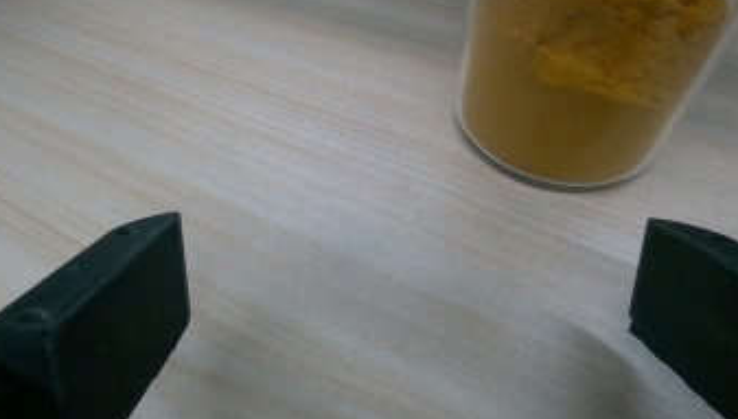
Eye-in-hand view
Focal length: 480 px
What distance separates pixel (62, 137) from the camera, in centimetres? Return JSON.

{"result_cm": 19.3}

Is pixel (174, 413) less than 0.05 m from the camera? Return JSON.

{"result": false}

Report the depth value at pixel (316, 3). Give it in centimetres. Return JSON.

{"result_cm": 25.1}

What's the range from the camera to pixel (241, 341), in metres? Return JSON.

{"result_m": 0.137}

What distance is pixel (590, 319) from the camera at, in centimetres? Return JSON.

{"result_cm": 13.9}

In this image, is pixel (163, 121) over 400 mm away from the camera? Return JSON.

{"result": false}

